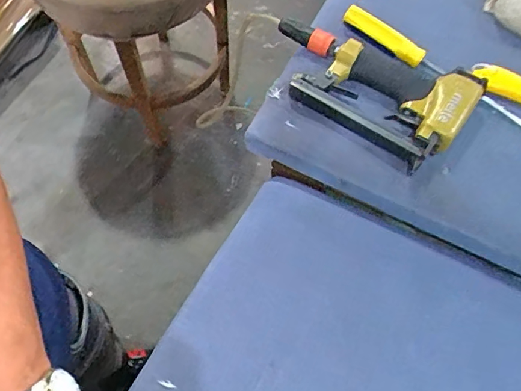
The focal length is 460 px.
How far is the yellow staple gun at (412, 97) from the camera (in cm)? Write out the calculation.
Edge pixels: (277, 27), (485, 89)
Real size ~ 25.5 cm
Size in pixels = sqrt((485 - 277)**2 + (89 - 27)**2) = 217 px
Distance = focal length * real size / size in pixels = 460 * 25.5 / 217 = 54.1 cm
